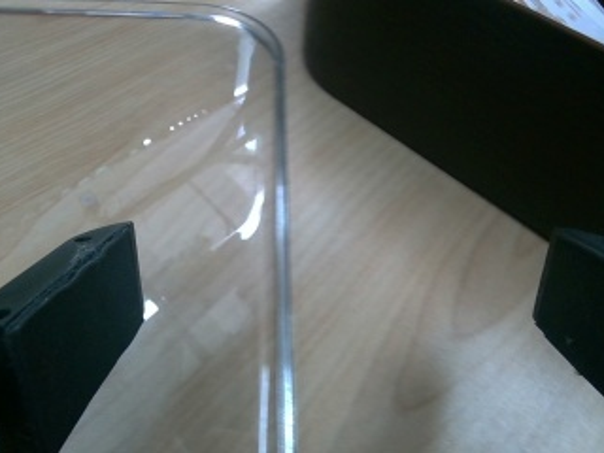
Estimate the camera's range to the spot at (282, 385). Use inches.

4.4

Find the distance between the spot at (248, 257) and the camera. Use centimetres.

13.3

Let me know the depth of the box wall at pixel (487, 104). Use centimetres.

12.7

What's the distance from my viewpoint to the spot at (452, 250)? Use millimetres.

138

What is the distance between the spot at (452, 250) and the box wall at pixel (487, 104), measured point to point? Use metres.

0.048

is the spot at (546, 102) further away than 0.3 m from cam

no

